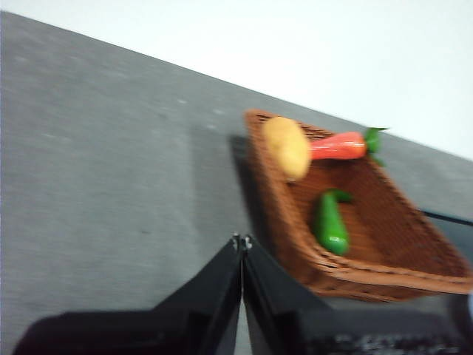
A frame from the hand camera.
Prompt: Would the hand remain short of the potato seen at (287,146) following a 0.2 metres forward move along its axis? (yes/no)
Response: yes

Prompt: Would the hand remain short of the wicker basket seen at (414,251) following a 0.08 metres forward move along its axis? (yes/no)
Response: yes

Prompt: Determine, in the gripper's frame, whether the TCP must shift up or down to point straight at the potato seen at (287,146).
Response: down

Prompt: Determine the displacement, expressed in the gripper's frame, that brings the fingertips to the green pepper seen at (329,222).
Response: right: 0.088 metres; down: 0.090 metres; forward: 0.189 metres

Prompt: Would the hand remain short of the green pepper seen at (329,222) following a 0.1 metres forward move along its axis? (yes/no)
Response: yes

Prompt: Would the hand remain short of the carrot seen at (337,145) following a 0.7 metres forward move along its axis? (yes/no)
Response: no

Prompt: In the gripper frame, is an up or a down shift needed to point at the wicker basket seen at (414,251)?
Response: down

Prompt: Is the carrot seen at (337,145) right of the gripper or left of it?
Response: right

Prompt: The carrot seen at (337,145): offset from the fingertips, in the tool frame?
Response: right: 0.133 metres; down: 0.050 metres; forward: 0.340 metres

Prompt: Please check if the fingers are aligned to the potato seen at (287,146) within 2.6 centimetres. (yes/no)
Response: no

